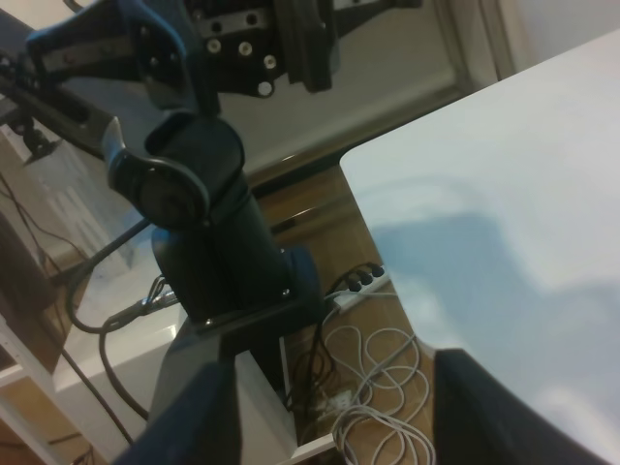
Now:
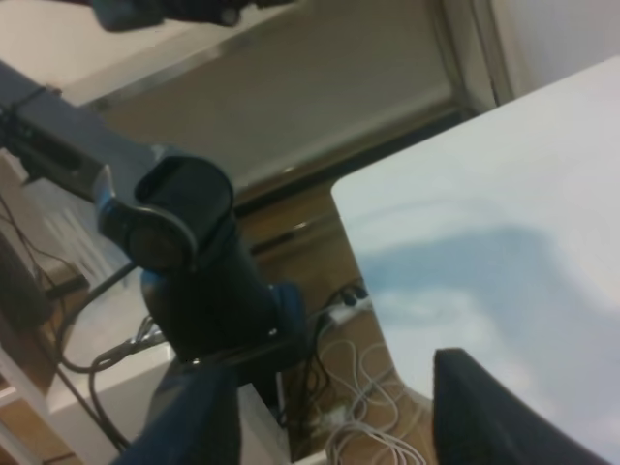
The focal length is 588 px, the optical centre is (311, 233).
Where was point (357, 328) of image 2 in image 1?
[362, 314]
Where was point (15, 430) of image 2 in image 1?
[20, 412]
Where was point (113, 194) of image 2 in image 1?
[123, 145]
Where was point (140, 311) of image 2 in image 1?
[152, 273]
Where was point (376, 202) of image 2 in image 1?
[387, 170]
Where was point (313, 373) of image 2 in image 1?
[318, 357]
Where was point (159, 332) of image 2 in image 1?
[170, 293]
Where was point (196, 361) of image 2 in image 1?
[208, 322]
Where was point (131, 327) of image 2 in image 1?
[140, 293]
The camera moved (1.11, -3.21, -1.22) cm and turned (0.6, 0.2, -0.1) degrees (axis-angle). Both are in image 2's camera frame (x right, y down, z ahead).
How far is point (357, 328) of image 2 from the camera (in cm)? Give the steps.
Match in image 1: (362, 314)
Lens distortion: small
With the camera's turn undone = (362, 314) rotated by (-0.6, -0.2, 0.1) degrees = (360, 320)
Disparity in y = 320 - 328 = -8 px, too small to triangulate
Depth ~ 226.6 cm
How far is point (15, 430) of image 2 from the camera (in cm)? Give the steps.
Match in image 1: (20, 412)
Lens distortion: small
With the camera's turn undone = (20, 412) rotated by (-0.6, -0.2, 0.1) degrees = (16, 419)
Disparity in y = 419 - 430 = -11 px
Pixels from centre = 419 - 233 = 186 px
Depth = (focal length * move down - pixels from centre * move ahead) / disparity = (588 * (-3.21) - 186 * (-1.22)) / (-11) = (-1887.48 - (-226.92)) / (-11) = -1660.56 / (-11) = 151.0 cm
